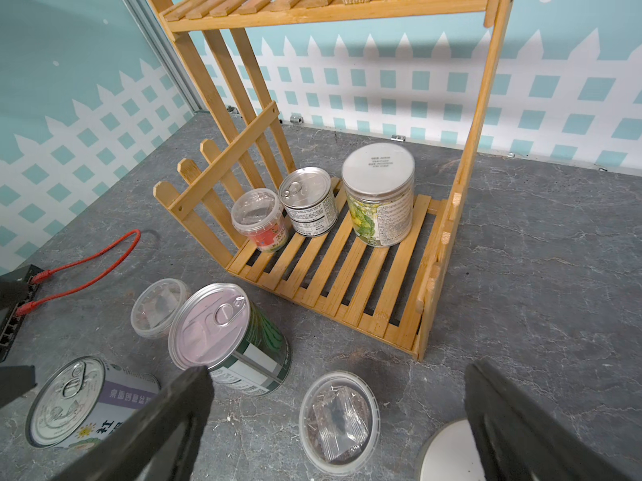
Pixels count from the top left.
Based on this photo, what's the distance between the floor cup @ (x=338, y=421) and the surface at (x=326, y=386)? Answer in a sentence.
The actual distance between the floor cup @ (x=338, y=421) and the surface at (x=326, y=386) is close to 1.1 inches.
What's the depth to the floor cup @ (x=338, y=421)? Answer in a sentence.
The distance between the lens and the floor cup @ (x=338, y=421) is 9.3 inches.
am i right that the surface at (x=155, y=411) is further from camera than the surface at (x=608, y=260)
no
